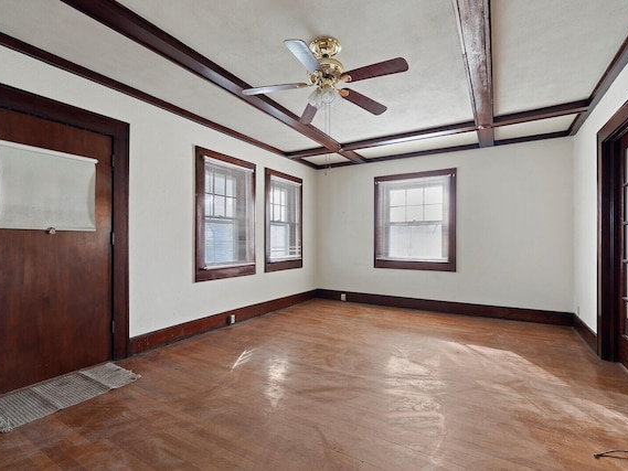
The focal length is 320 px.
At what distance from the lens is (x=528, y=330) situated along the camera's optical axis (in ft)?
13.9

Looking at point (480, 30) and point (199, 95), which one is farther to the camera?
point (199, 95)

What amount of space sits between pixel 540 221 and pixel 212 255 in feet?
15.6

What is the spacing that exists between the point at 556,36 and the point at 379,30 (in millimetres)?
1378

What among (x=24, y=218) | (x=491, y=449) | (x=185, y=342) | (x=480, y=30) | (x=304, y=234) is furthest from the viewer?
(x=304, y=234)

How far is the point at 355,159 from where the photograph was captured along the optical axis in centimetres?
589

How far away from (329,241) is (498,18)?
4703 mm

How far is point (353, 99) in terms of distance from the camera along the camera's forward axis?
286cm

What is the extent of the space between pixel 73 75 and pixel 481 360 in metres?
4.76

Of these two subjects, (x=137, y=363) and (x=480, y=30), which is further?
(x=137, y=363)

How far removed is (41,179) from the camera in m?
2.77

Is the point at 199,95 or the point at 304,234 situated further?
the point at 304,234

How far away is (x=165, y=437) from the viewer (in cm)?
204

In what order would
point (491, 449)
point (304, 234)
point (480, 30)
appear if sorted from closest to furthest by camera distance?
1. point (491, 449)
2. point (480, 30)
3. point (304, 234)

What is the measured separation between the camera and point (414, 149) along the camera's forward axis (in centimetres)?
539

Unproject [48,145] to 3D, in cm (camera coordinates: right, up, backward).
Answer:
(-228, 78, -282)

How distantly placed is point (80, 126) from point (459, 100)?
3.88m

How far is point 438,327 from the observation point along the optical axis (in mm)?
4440

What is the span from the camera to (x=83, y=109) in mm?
3034

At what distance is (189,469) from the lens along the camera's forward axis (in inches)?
69.3

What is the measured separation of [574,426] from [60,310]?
13.4 feet

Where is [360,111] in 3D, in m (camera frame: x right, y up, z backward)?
(0.57, 1.51, -3.90)

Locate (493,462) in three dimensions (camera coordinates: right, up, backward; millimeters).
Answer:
(999, -1261, -1740)
